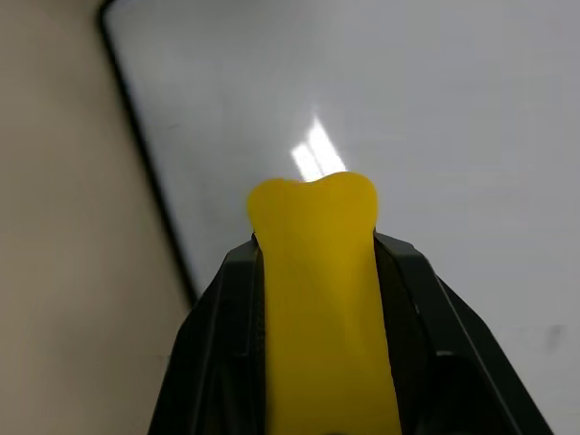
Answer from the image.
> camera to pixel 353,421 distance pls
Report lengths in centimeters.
about 7.3 centimeters
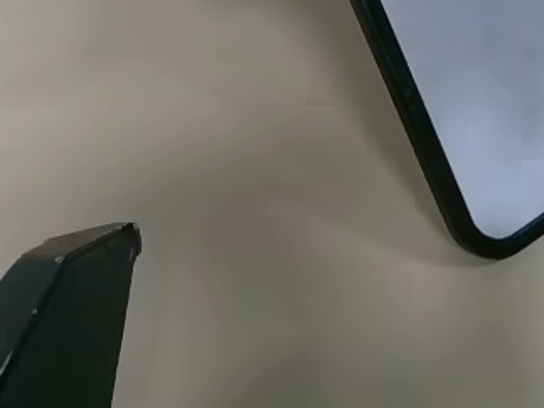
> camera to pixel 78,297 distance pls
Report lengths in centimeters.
about 7.8 centimeters
